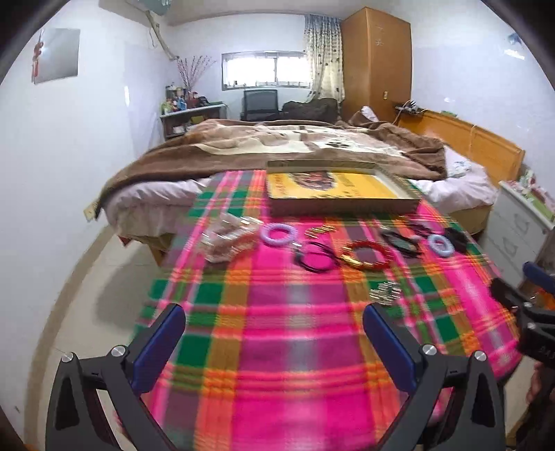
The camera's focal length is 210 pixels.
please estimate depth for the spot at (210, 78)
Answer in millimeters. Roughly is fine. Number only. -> 2013
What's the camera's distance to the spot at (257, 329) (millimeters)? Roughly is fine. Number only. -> 204
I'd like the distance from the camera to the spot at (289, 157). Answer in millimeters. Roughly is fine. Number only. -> 805
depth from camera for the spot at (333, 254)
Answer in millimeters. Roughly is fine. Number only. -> 295
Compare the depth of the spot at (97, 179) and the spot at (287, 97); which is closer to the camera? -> spot at (97, 179)
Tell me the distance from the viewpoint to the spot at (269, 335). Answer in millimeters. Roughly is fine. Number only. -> 199
